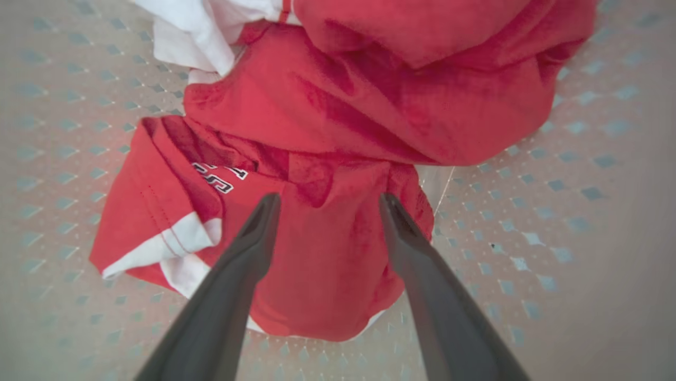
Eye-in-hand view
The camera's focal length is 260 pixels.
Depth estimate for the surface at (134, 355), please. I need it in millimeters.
127 millimeters from the camera.
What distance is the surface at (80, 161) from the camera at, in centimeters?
The surface at (80, 161) sits about 14 centimeters away.
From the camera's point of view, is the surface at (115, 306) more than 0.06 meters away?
yes
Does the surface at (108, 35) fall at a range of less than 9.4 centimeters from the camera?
no
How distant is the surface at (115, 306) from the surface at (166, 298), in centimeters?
I'd say 3 centimeters.
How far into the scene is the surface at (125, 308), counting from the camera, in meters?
Approximately 0.14 meters.
